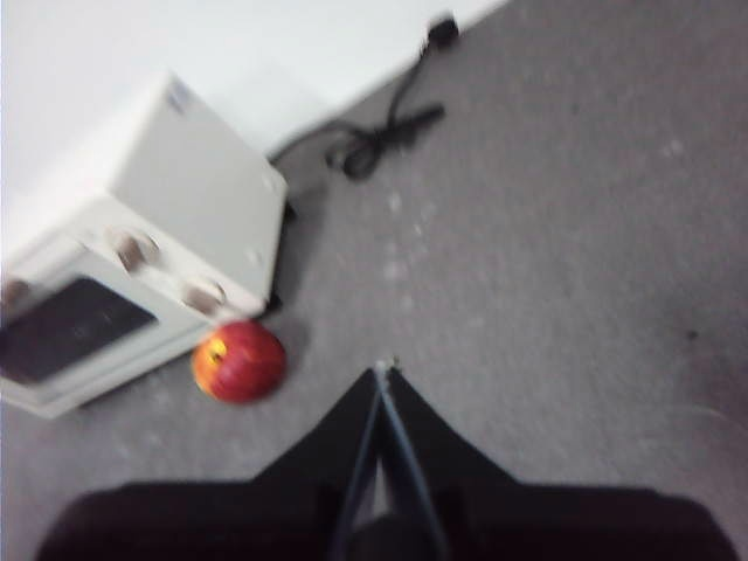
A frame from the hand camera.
Along the tool axis, the apple sits beyond the tool tip by 10 inches.
With respect to the gripper tips, the lateral displacement of the apple is 5 inches to the left.
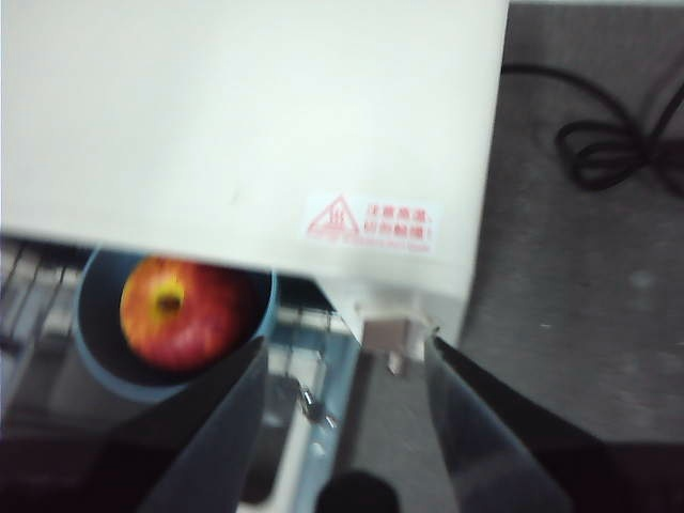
Along the tool axis, the bowl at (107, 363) sits beyond the tool tip by 4 inches.
With respect to the gripper tips, the lateral displacement of the apple is 3 inches to the left.
